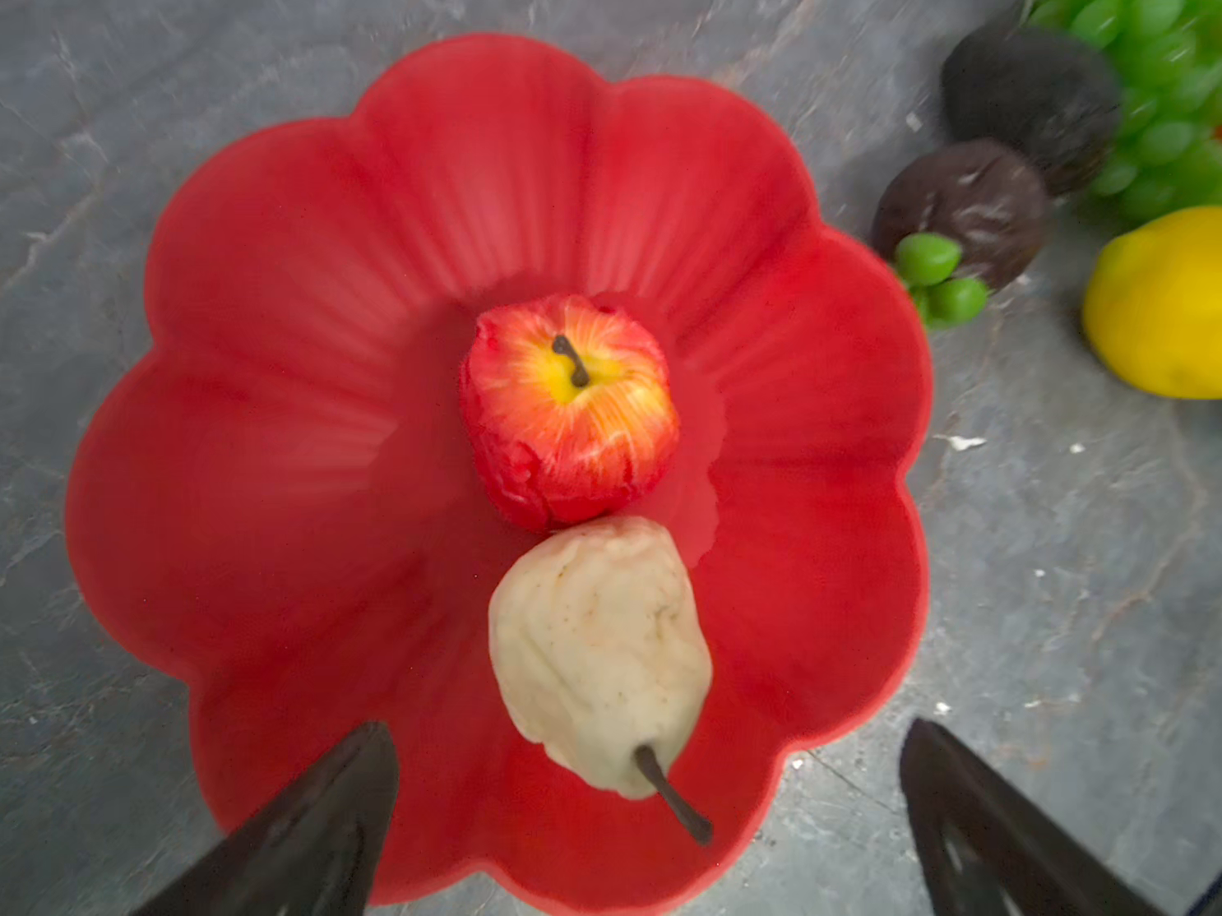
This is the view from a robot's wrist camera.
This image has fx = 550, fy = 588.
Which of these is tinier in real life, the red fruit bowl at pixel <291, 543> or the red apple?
The red apple

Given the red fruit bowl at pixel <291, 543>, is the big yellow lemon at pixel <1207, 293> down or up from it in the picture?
Up

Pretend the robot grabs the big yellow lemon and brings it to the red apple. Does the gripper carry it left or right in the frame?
Left

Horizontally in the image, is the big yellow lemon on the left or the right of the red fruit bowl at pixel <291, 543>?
Right

